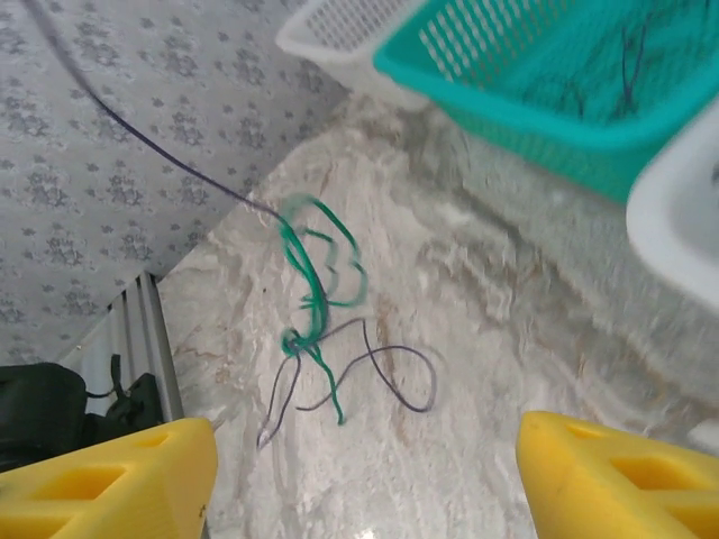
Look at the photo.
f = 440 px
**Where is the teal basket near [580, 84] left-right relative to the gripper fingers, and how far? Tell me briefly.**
My estimate is 18.2 cm to the right.

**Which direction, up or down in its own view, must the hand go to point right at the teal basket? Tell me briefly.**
Move up in the image.

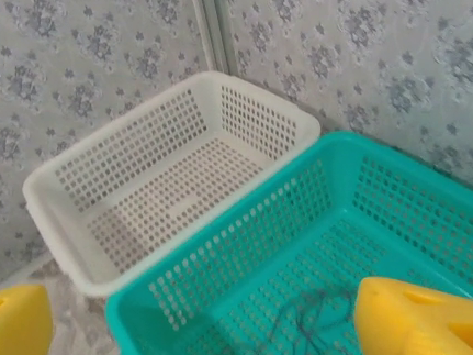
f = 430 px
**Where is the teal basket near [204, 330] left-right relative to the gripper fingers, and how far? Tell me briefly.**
My estimate is 0.8 cm to the right.

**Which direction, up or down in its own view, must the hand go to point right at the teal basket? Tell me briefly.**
Move down in the image.

